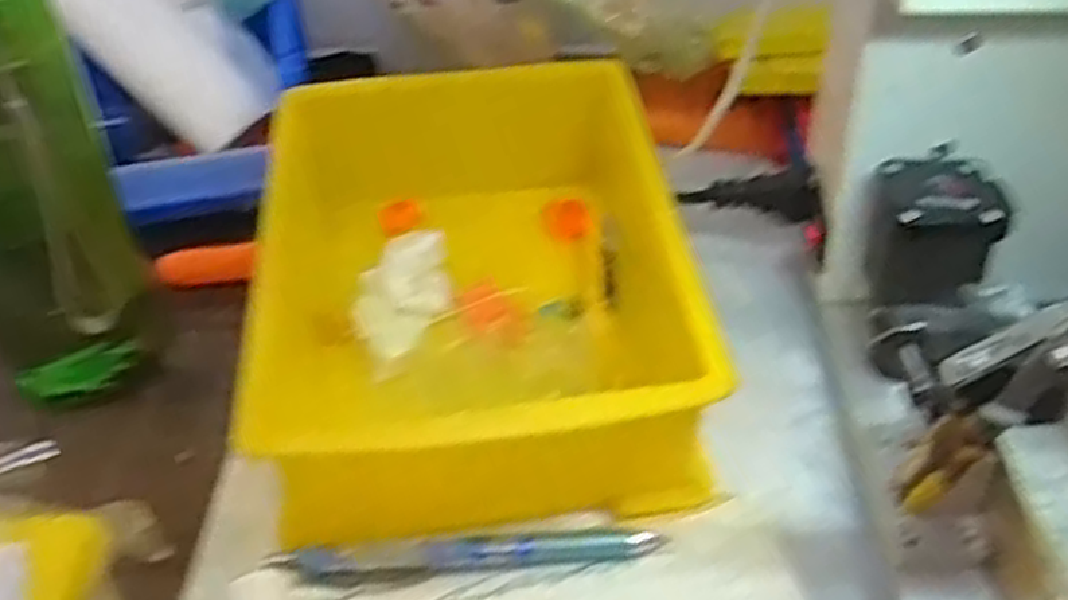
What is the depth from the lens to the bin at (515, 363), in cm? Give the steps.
Opposite edges: (237, 372), (736, 372)
True span across the view ≈ 23.1 cm
Apparent span = 736 - 237 = 499 px
Focal length ≈ 1070 px
Depth = focal length · true span / apparent span = 1070 · 23.1 / 499 = 49.5 cm
